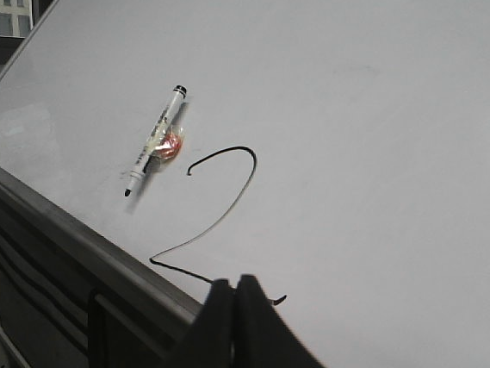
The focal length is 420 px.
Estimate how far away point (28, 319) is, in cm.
75.2
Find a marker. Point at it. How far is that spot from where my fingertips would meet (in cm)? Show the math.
Where the fingertips would meet: at (241, 308), depth ≈ 11.7 cm
Marker: at (170, 111), depth ≈ 46.3 cm
Forward = object depth - fingertip depth = 46.3 - 11.7 = 34.6 cm
Right of the fingertips ≈ -7.5 cm
Down from the fingertips ≈ -12.2 cm
Distance = sqrt(forward^2 + right^2 + down^2) = sqrt(34.6^2 + (-7.5)^2 + (-12.2)^2) = 37.4 cm
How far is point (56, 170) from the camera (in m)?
0.563
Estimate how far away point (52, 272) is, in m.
0.631
